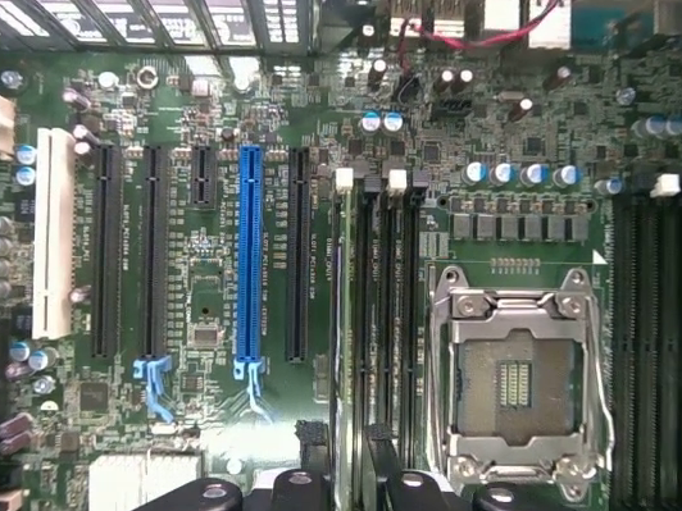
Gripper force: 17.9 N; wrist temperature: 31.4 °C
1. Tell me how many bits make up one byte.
Eight bits
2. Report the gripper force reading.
17.9 N
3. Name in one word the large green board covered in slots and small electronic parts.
Motherboard
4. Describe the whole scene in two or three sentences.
A green circuit board fills the view, with several long expansion slots on the left, memory slots near the middle and at the right edge, and a square metal-framed socket on the right. Dark gripper fingers reach in from the bottom near the middle slots. Metal brackets and a red wire are visible along the top.
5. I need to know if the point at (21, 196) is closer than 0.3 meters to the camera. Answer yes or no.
Yes
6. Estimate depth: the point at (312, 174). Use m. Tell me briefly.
It's roughly 0.221 meters from the lens.
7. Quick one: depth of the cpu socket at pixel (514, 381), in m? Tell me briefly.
0.223 meters.
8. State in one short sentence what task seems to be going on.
The gripper seems to be handling a memory module at the slots on a computer board.
